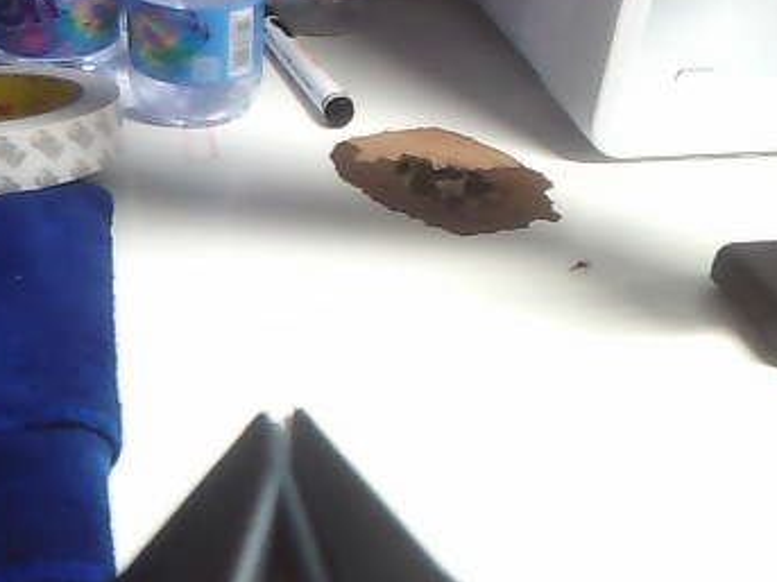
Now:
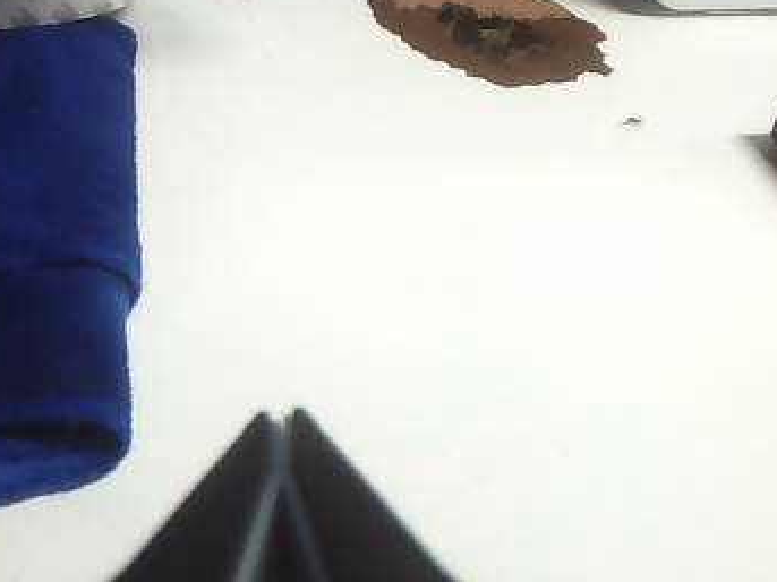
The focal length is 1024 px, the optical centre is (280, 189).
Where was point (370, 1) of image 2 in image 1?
[332, 155]
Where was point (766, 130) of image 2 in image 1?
[705, 272]
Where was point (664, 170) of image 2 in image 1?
[614, 313]
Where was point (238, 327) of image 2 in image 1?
hidden
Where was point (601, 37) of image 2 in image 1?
[548, 185]
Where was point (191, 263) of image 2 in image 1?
[169, 419]
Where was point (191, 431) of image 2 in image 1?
out of view
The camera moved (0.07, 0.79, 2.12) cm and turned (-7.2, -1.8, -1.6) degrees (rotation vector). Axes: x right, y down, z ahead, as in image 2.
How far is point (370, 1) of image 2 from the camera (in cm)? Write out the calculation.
Match in image 1: (332, 155)
Lens distortion: small
Corrected for the turn = (332, 155) rotated by (7.2, 1.8, 1.6) degrees = (368, 27)
Disparity in y = 27 - 1 = 26 px
Pixels from centre = 27 - 189 = -162 px
Depth = (focal length · move down - pixels from centre · move ahead) / disparity = (1024 · 0.79 - (-162) · 2.12) / 26 = (808.96 - (-343.44)) / 26 = 1152.4 / 26 = 44.3 cm
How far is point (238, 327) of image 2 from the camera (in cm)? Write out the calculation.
Match in image 1: hidden, so can't triangulate
Depth by eye ≈ 29.2 cm
